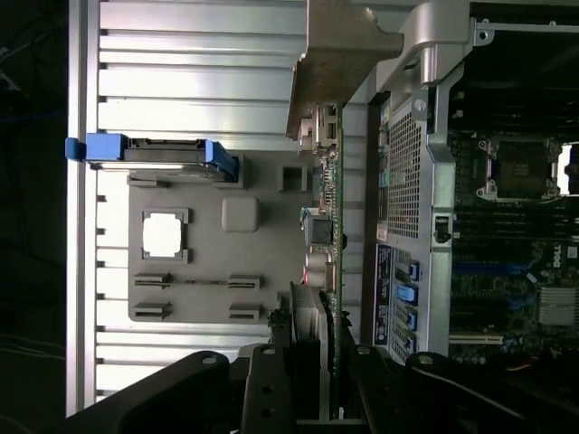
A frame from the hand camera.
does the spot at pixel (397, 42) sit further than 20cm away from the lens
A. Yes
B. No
B
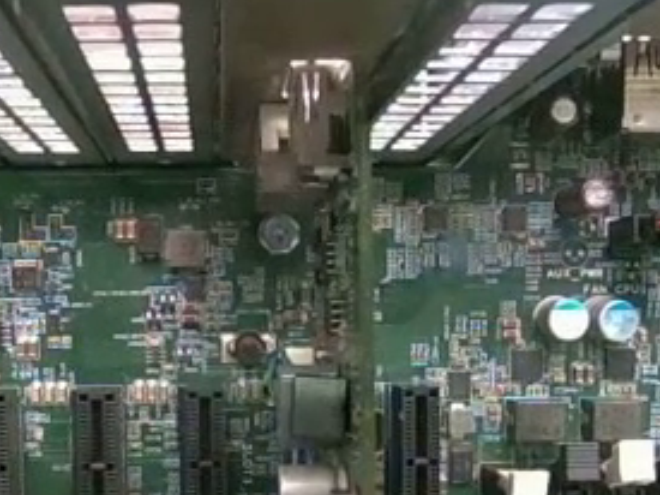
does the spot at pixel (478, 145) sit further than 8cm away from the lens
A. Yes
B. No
A
